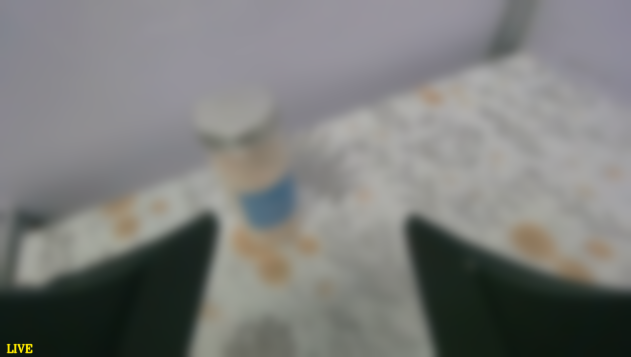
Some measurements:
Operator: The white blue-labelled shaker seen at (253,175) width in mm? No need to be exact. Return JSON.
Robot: {"value_mm": 53}
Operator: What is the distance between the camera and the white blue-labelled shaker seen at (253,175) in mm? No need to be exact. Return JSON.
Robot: {"value_mm": 227}
